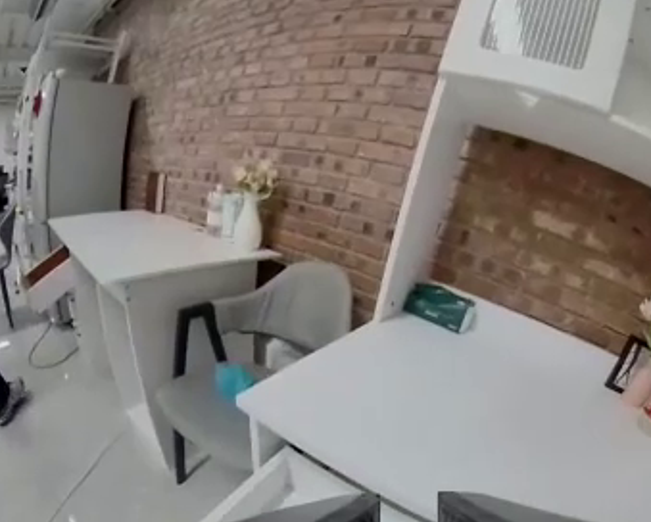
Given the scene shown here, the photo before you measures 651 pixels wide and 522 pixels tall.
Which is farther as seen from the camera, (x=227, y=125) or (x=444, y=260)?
(x=227, y=125)

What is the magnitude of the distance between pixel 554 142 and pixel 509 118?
0.134 metres

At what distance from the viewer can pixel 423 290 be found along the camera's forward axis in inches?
28.35

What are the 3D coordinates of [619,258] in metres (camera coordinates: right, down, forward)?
(0.745, -0.063, 0.530)

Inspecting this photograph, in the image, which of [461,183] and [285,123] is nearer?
[461,183]

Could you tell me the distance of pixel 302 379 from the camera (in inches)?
15.81

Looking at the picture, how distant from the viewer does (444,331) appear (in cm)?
64.7

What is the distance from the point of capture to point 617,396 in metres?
0.426

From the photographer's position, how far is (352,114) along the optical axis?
0.985m

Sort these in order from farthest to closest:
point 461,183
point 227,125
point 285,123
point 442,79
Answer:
point 227,125
point 285,123
point 461,183
point 442,79

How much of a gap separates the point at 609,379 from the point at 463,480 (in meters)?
0.606

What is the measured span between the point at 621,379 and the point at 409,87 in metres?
1.036

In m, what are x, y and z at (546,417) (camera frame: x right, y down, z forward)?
(0.371, 0.253, 0.348)

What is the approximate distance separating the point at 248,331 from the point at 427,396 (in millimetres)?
743

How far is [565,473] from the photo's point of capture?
230 mm

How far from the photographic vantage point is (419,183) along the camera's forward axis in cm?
56.8

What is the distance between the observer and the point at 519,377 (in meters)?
0.474

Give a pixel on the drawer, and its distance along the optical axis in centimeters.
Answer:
[265, 482], 35.3 centimeters
